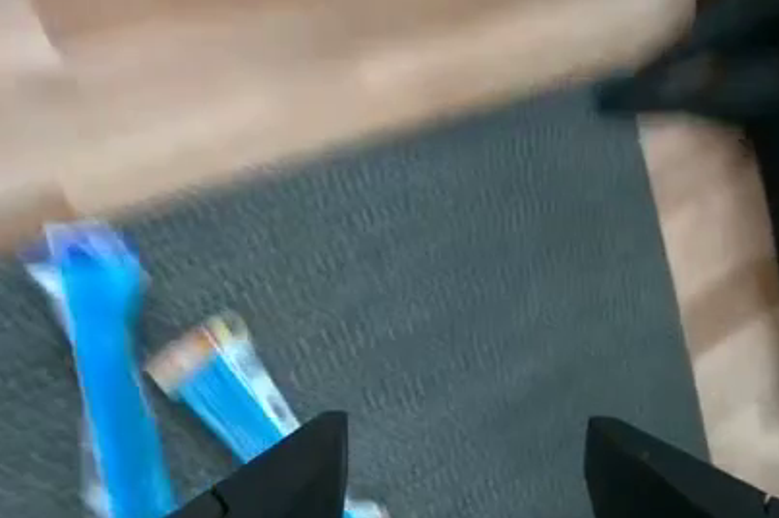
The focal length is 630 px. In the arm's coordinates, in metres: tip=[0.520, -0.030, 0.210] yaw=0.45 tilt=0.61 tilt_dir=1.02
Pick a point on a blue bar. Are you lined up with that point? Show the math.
Blue bar: at (109, 389)
Spot straight below the gripper: (227, 368)
Error right in the image ≈ -0.048 m
Error up in the image ≈ -0.006 m
Image right, in the arm's axes = (cos(yaw), sin(yaw)) = (cos(0.45), sin(0.45)) = (0.900, 0.435)
Image up, in the arm's axes = (-sin(yaw), cos(yaw)) = (-0.435, 0.900)
Move = error right × image right + error up × image up = -0.048 × (0.900, 0.435) + (-0.006) × (-0.435, 0.900) = (-0.041, -0.026) m
Target = tip + move = (0.520, -0.030) + (-0.041, -0.026) = (0.479, -0.056) m
Distance to move = √((-0.041)² + (-0.026)²) = 0.049 m
Lined up (within 0.02 m)? 0.049 ≥ 0.02, so no
